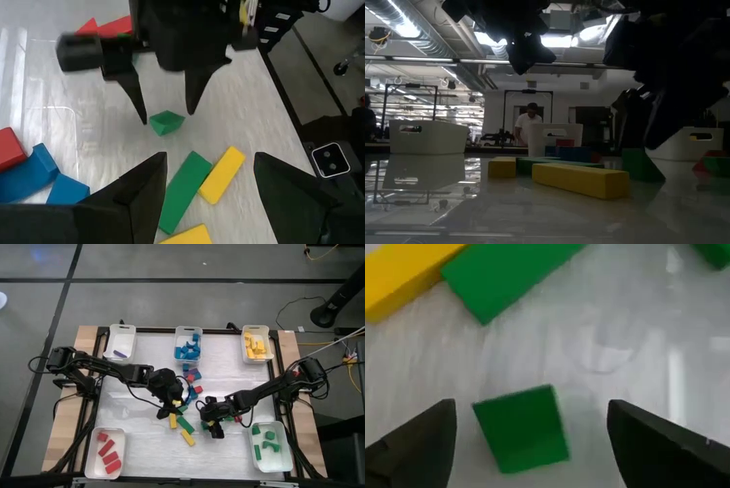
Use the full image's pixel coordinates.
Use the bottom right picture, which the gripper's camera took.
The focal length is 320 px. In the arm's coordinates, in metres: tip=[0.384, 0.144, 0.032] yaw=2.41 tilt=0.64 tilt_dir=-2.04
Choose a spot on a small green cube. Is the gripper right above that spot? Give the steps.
Small green cube: pixel (522, 427)
Going straight down, the gripper lands at: (532, 414)
Gap right in the image ≈ -0.004 m
Gap up in the image ≈ -0.004 m
Image right, in the arm's axes = (cos(yaw), sin(yaw)) = (cos(2.41), sin(2.41)) = (-0.744, 0.668)
Image up, in the arm's axes = (-sin(yaw), cos(yaw)) = (-0.668, -0.744)
Move = gap right × image right + gap up × image up = -0.004 × (-0.744, 0.668) + (-0.004) × (-0.668, -0.744) = (0.006, 0.000) m
Target = tip + move = (0.384, 0.144) + (0.006, 0.000) = (0.390, 0.144) m
Distance to move = √(0.006² + 0.000²) = 0.006 m
Lined up (within 0.02 m)? 0.006 < 0.02, so yes
